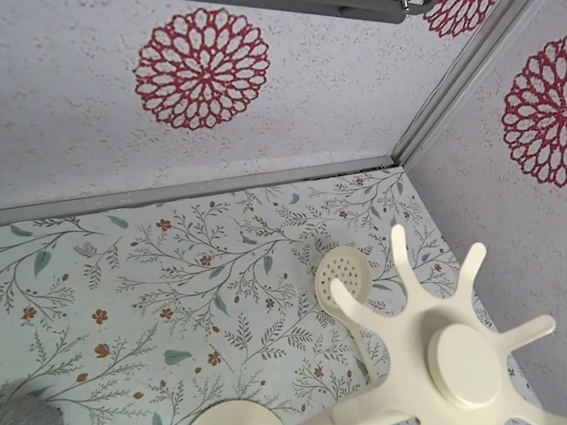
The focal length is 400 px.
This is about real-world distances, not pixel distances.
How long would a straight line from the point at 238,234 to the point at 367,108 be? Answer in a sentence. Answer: The point at 238,234 and the point at 367,108 sit about 303 mm from each other.
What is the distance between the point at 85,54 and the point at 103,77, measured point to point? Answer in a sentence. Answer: A straight line from the point at 85,54 to the point at 103,77 would be 31 mm long.
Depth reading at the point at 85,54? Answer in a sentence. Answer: In camera coordinates, the point at 85,54 has a depth of 449 mm.
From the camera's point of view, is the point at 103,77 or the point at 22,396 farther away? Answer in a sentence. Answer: Of the two, the point at 22,396 and the point at 103,77, the farther is the point at 103,77.
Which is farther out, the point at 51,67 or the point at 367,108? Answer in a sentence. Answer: Looking at the point at 51,67 and the point at 367,108, the one further back is the point at 367,108.
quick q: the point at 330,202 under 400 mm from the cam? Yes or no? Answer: No.
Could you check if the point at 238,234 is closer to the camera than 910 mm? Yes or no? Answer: Yes.
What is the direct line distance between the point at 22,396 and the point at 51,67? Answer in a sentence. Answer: The distance from the point at 22,396 to the point at 51,67 is 307 mm.
